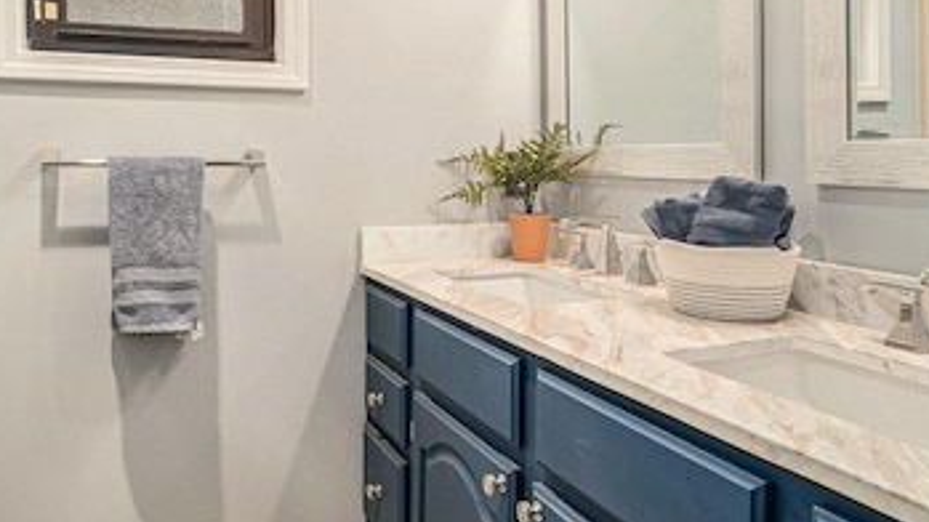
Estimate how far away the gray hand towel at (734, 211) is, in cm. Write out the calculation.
Edge pixels: (693, 215), (795, 214)
True size ≈ 17.2 cm
Size in the image = √((795 − 693)² + (215 − 214)²) = 102 px
Focal length ≈ 720 px
Distance = focal length × true size ÷ size in the image = 720 × 17.2 ÷ 102 = 121.4 cm
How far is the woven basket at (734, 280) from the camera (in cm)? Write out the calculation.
Edge pixels: (654, 262), (797, 272)
True size ≈ 24.2 cm
Size in the image = √((797 − 654)² + (272 − 262)²) = 143 px
Distance = focal length × true size ÷ size in the image = 720 × 24.2 ÷ 143 = 121.8 cm
